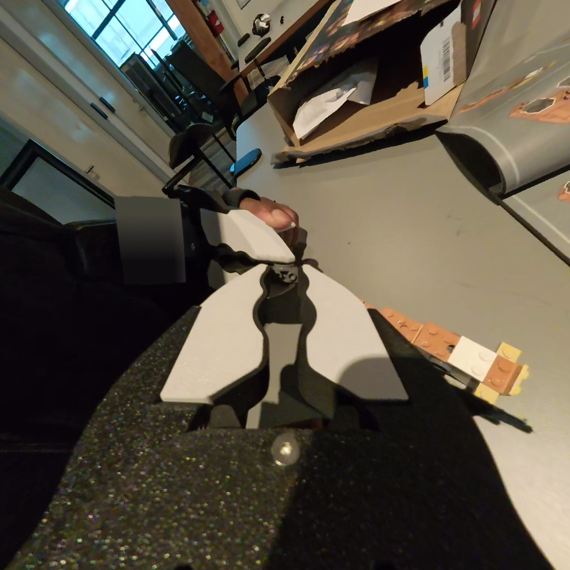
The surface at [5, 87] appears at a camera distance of 1754 millimetres.
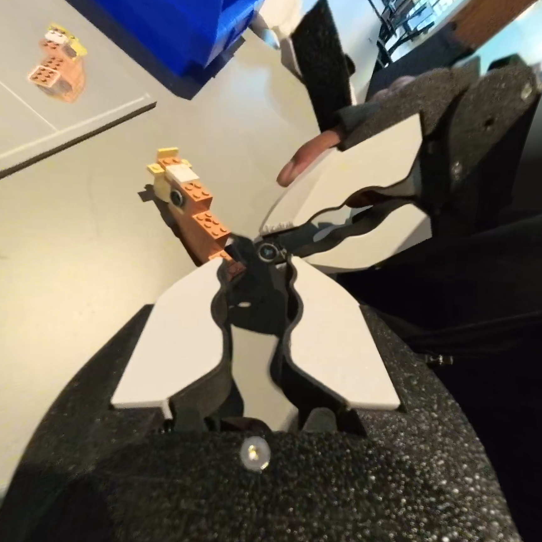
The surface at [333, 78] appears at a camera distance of 142 millimetres.
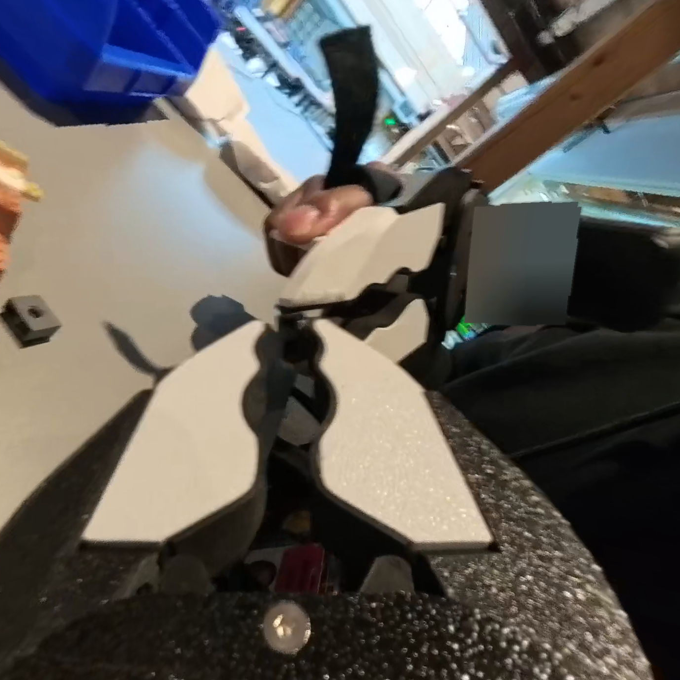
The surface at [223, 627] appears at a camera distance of 45 millimetres.
